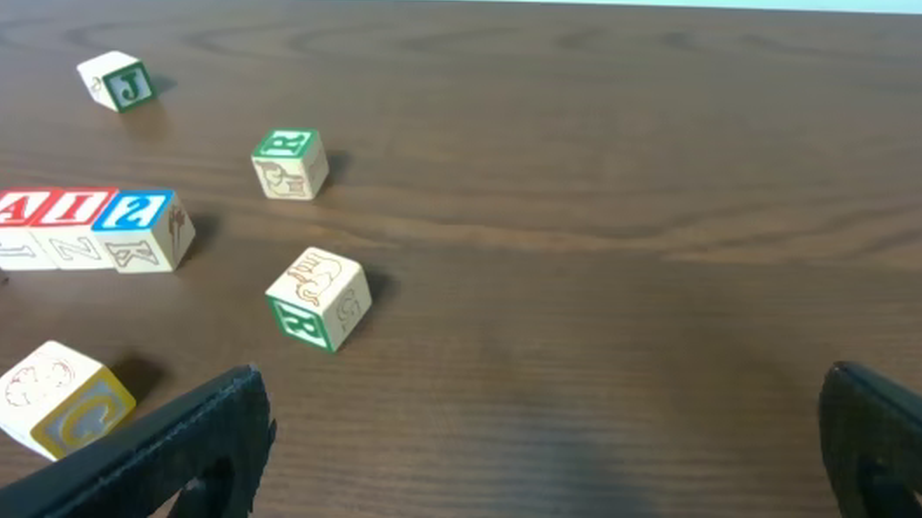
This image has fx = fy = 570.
The lateral correction needed for the red-edged block located at (70, 213) is to the left.
The along-axis distance from the fingertips to the red-edged block located at (70, 213) works out to 175 millimeters.
